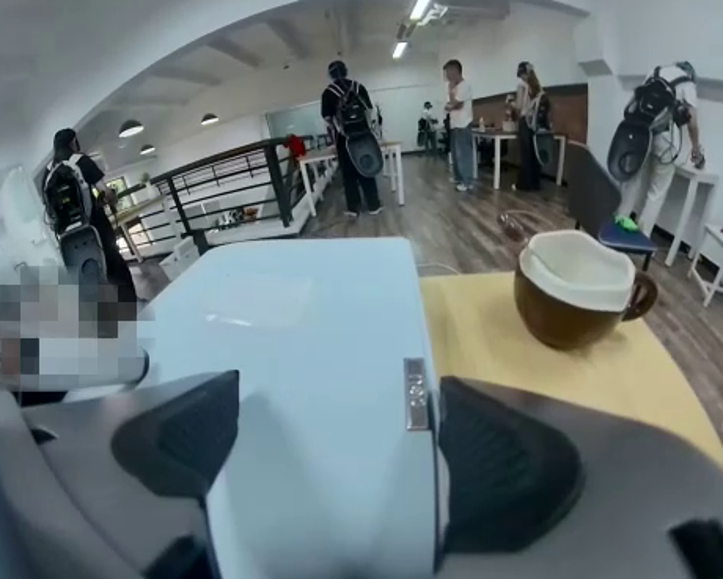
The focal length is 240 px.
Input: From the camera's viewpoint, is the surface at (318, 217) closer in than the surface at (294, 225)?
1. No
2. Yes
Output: 1
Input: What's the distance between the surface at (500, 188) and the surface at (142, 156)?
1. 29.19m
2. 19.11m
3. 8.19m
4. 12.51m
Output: 3
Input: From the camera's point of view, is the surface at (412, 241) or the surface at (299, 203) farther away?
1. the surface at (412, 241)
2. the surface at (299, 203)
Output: 2
